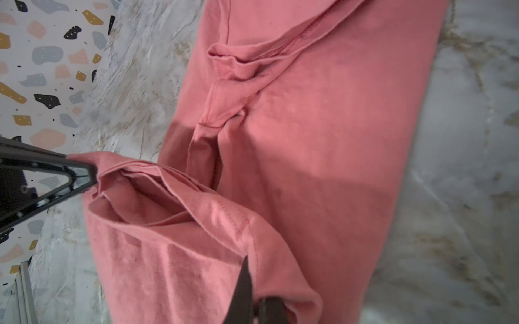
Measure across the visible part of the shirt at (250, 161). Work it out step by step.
Real span ≈ 22.6 cm
Edge pixels: (84, 161), (405, 161)
Span in pixels = 405 − 84 = 321 px
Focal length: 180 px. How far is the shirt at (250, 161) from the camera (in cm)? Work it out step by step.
Distance from the camera = focal length × real span / span in pixels = 180 × 22.6 / 321 = 12.7 cm
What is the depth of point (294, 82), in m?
0.138
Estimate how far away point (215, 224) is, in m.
0.105
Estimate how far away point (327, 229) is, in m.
0.110
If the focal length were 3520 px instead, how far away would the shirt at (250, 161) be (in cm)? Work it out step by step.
Distance from the camera = focal length × real span / span in pixels = 3520 × 22.6 / 321 = 247.8 cm
